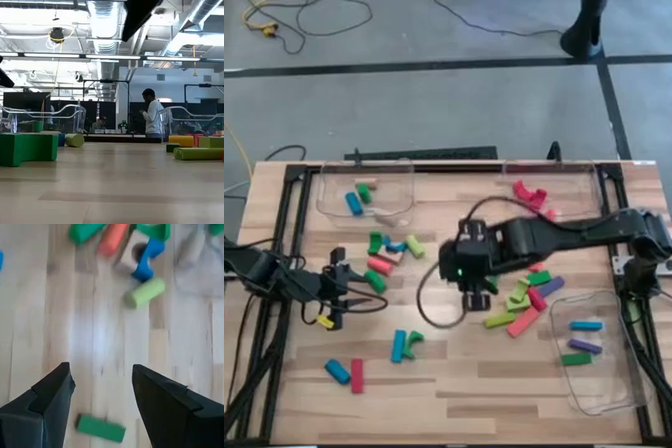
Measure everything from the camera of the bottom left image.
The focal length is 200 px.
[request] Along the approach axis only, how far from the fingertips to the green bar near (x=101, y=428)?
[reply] 5.4 in
